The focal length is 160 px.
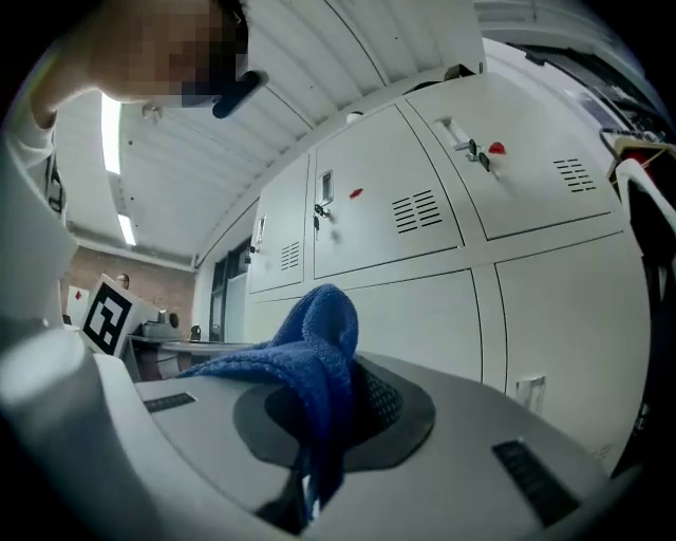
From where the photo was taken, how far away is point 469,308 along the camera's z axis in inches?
6.30

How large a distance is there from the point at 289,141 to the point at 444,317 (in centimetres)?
186.0

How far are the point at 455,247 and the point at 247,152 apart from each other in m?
2.006

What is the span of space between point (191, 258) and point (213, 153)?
11.431ft

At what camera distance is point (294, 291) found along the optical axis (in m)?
0.346

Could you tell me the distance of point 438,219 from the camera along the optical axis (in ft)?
0.664

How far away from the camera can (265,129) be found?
114.0cm

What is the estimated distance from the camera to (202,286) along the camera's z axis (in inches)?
121.07

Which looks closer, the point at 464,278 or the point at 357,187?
the point at 464,278

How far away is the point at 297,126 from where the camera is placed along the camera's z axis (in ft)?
3.825

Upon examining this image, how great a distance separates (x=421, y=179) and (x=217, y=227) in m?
3.309

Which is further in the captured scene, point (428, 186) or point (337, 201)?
point (337, 201)

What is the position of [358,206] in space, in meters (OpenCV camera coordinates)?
(0.037, -0.120, 0.290)

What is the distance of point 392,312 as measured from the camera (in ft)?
0.709

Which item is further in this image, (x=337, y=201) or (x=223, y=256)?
(x=223, y=256)

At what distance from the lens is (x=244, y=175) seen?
1.610m

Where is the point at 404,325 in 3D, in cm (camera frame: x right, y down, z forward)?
(8.9, 7.7, 20.2)

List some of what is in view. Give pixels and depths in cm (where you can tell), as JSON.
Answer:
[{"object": "locker doors", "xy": [444, 306], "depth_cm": 17.8}, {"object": "cloth", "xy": [308, 365]}]
